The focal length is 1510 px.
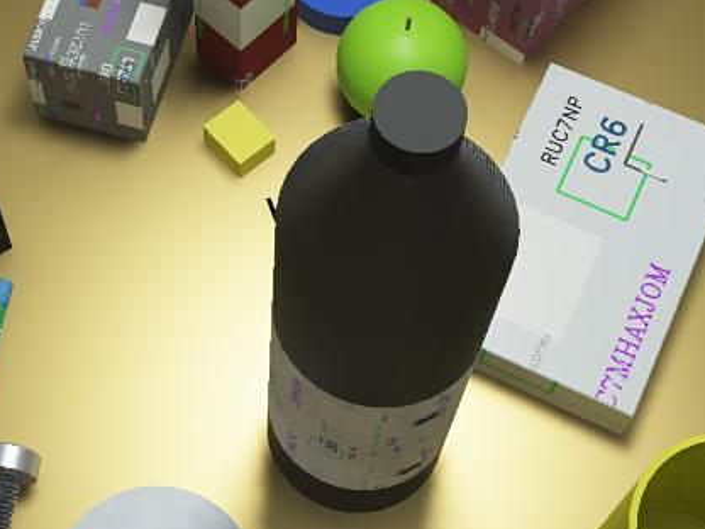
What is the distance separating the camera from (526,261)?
77.0 centimetres

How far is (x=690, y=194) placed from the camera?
2.599ft

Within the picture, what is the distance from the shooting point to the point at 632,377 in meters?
0.748

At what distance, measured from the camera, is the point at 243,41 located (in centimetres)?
78.9

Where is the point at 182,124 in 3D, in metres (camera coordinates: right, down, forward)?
(-0.093, -0.077, 0.823)

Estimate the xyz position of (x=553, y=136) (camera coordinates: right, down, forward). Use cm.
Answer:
(10.5, -6.7, 80.1)

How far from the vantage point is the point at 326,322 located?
0.540 m

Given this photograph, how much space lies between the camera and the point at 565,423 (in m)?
0.767

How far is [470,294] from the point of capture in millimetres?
528

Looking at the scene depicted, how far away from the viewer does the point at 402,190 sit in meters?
0.492

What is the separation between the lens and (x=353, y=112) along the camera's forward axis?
0.833 m

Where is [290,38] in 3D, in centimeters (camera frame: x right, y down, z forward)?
(-3.4, -12.6, 83.7)
